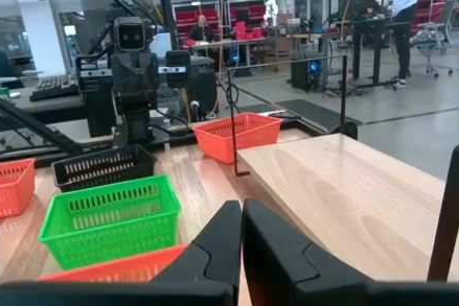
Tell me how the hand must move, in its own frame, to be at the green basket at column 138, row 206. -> Left by 12 cm, then down by 19 cm, then forward by 34 cm
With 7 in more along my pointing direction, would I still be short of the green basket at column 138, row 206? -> Yes
